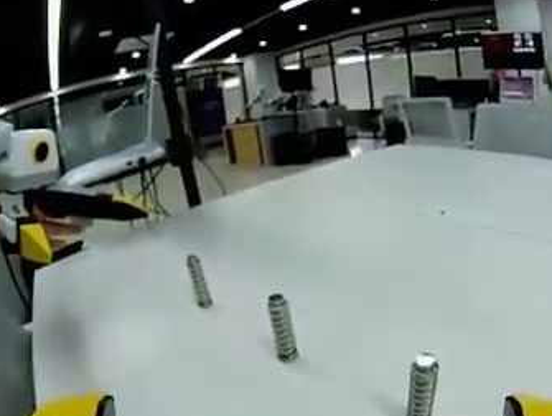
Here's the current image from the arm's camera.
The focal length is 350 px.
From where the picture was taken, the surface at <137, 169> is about 61.4cm away.
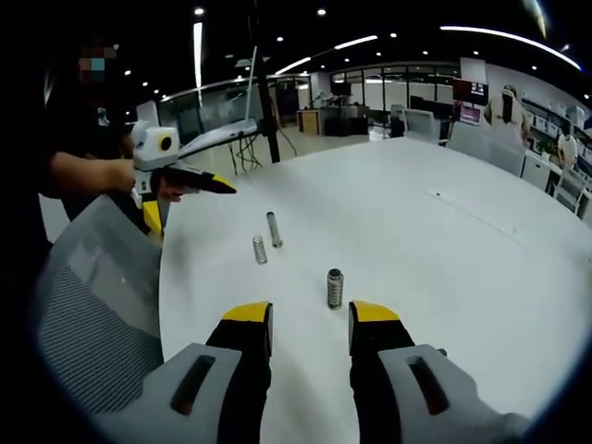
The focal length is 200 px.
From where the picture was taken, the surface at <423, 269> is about 22.3cm away.
